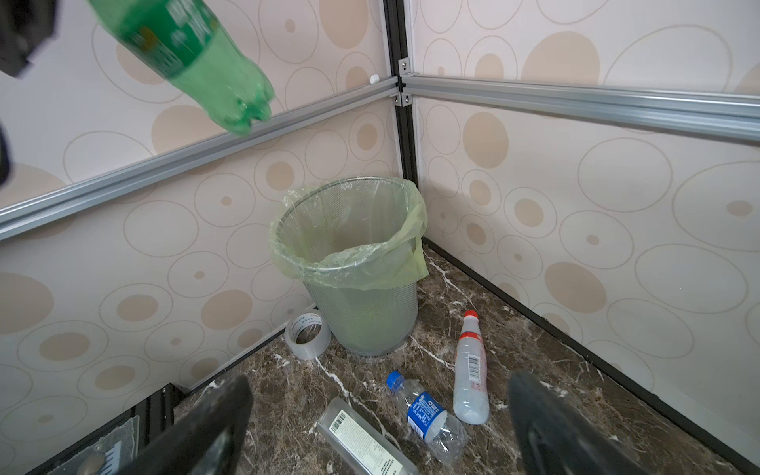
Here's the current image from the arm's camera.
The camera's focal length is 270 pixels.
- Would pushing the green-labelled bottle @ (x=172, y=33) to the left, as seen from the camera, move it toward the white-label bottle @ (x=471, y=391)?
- No.
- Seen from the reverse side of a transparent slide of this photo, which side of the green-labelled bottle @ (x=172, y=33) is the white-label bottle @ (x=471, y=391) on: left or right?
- Left.
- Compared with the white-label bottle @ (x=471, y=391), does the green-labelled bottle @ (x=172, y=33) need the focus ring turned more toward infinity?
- No.
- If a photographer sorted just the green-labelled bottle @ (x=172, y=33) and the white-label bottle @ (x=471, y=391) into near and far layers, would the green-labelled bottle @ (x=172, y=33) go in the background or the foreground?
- The foreground.
